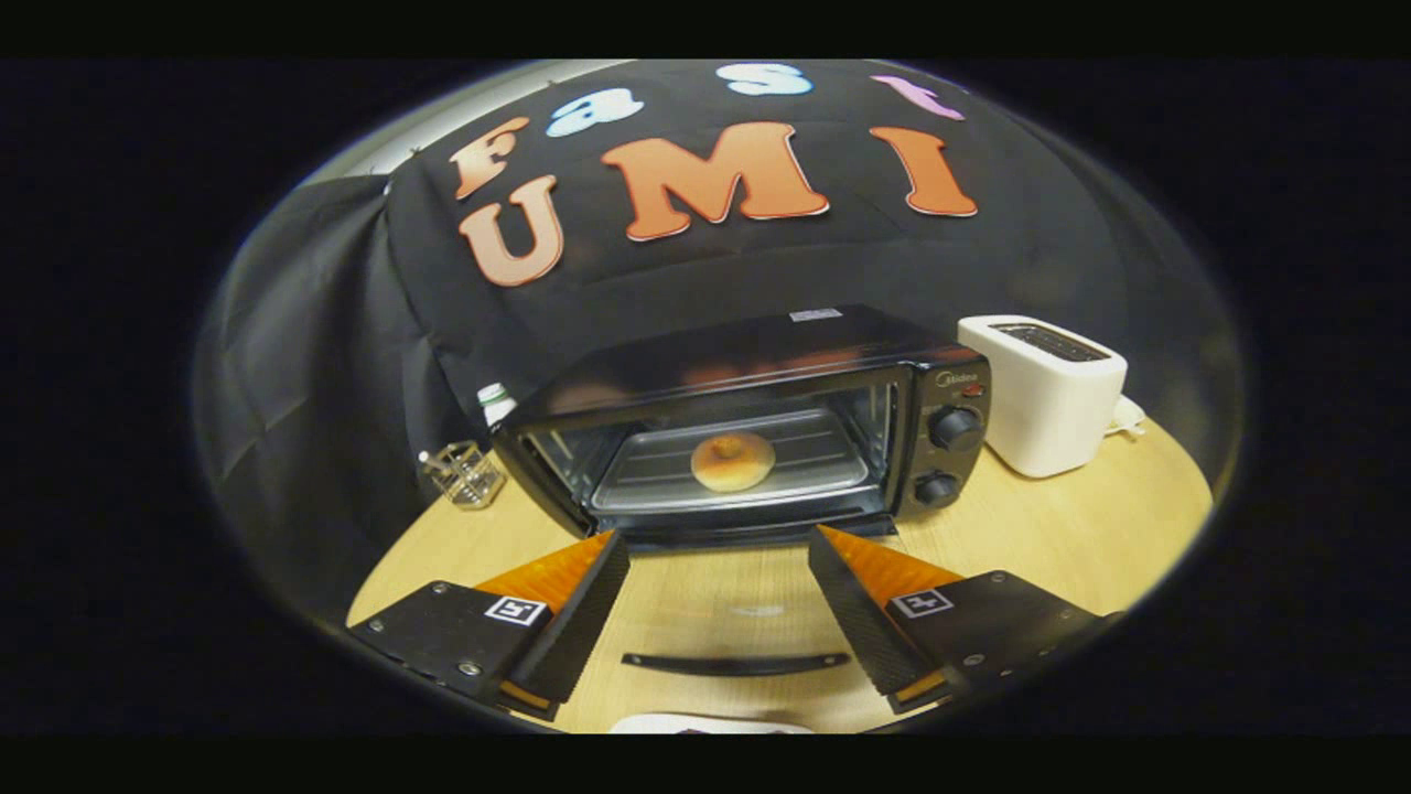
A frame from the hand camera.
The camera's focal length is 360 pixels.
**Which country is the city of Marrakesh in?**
Morocco

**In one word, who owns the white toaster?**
Unknown

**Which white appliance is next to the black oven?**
A white toaster is next to the black oven, on its right.

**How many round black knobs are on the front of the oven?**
There are two round black knobs on the front of the oven.

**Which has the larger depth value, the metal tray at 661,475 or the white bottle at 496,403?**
The white bottle

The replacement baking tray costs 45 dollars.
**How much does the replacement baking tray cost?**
45 dollars

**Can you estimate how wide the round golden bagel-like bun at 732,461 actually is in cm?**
Around 7.3 cm

